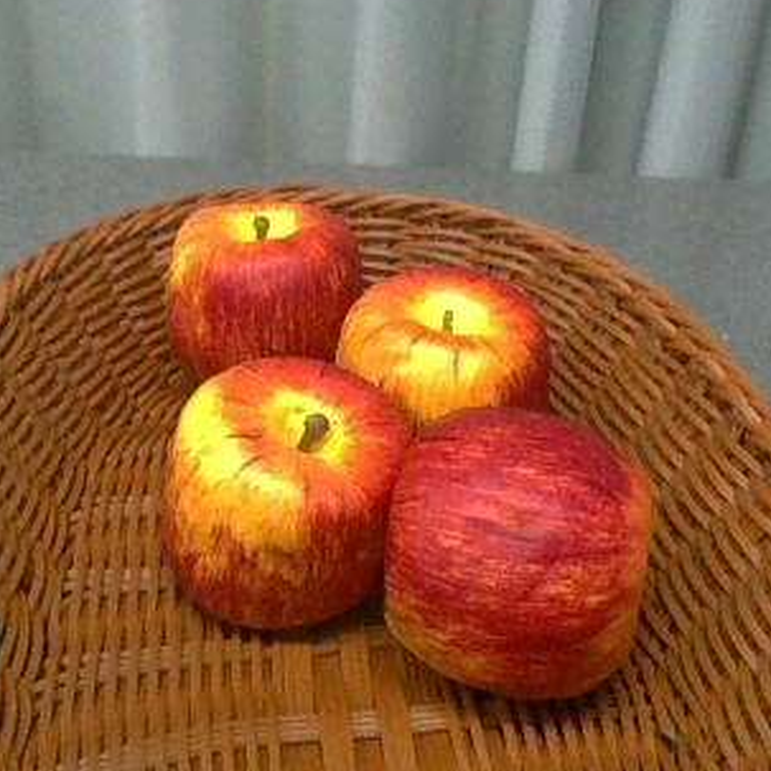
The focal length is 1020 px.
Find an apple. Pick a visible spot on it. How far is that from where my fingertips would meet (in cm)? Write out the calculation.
Where the fingertips would meet: at (405, 524), depth ≈ 10.2 cm
Apple: at (520, 517), depth ≈ 22.7 cm
Ahead = object depth - fingertip depth = 22.7 - 10.2 = 12.5 cm
Right of the fingertips ≈ 3.8 cm
Down from the fingertips ≈ 2.1 cm
Distance = sqrt(ahead^2 + right^2 + down^2) = sqrt(12.5^2 + 3.8^2 + 2.1^2) = 13.2 cm
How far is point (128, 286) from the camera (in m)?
0.377
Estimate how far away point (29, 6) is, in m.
0.633
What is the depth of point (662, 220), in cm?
57.7
